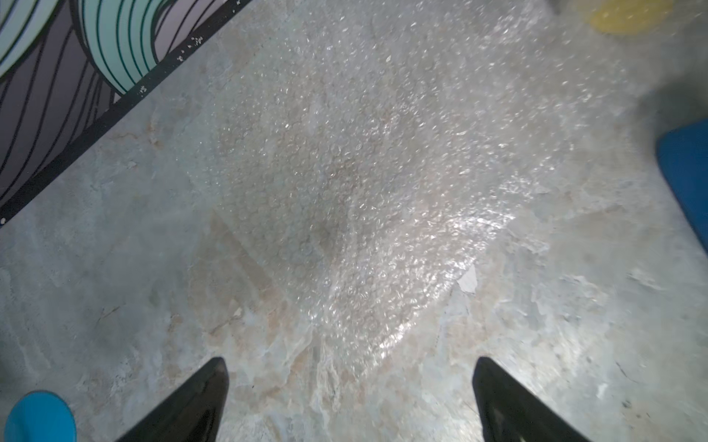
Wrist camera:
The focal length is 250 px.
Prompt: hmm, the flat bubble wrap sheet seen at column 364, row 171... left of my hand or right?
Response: right

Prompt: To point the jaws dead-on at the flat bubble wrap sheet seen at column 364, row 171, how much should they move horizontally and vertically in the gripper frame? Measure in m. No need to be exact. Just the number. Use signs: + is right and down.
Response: [0.01, -0.03]

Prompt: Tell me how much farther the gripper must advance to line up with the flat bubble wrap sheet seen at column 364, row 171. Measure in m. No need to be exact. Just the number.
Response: 0.14

